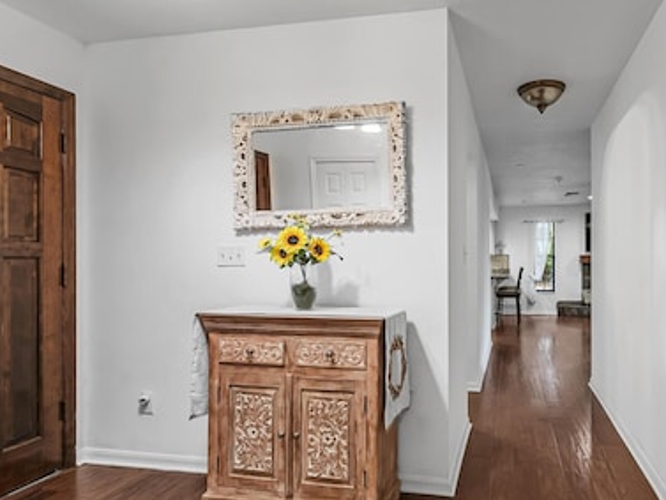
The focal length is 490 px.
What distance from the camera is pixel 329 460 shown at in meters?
2.13

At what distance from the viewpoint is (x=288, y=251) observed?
2.35m

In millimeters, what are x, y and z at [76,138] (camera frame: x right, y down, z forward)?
(-1428, -636, 3147)

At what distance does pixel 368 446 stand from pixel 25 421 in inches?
74.0

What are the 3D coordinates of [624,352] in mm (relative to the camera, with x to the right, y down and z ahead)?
(1913, 674, 2904)

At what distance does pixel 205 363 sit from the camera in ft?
7.85

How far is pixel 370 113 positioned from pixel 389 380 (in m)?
1.29

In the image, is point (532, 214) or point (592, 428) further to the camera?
point (532, 214)

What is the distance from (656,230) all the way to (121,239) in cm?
294

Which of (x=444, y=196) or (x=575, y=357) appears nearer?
(x=444, y=196)

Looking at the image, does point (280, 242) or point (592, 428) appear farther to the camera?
point (592, 428)

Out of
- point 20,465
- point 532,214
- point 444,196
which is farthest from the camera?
point 532,214

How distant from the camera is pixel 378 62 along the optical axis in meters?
2.49

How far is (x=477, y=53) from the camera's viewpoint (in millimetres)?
2910

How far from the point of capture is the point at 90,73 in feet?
10.4

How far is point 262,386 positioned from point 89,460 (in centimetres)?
148

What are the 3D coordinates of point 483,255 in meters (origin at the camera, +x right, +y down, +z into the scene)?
(1.59, 0.06, 4.92)

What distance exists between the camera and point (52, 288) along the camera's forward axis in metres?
2.99

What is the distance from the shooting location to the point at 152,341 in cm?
298

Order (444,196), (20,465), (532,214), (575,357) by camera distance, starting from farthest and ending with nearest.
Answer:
(532,214) → (575,357) → (20,465) → (444,196)

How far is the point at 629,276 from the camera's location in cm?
286

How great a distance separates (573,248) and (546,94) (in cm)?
726

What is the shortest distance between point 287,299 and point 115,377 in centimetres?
116
